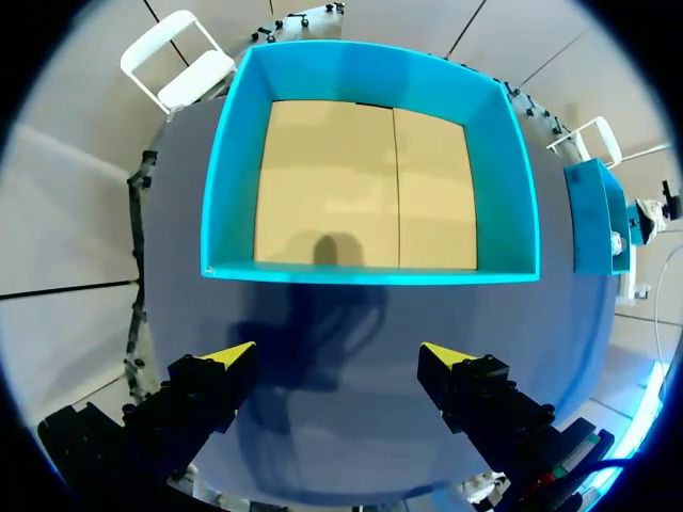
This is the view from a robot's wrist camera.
Q: If I'm looking through this camera, how far away is pixel (448, 251)?
Options: 19.5 centimetres | 33.0 centimetres | 11.5 centimetres | 6.8 centimetres
A: 33.0 centimetres
Q: So how far is pixel (203, 353) from pixel (464, 209)?
Options: 157.2 centimetres | 28.8 centimetres | 50.7 centimetres | 89.3 centimetres
A: 50.7 centimetres
Q: At what distance from the camera does pixel (439, 139) appear?
Options: 9.0 centimetres | 32.9 centimetres | 21.3 centimetres | 13.8 centimetres
A: 32.9 centimetres
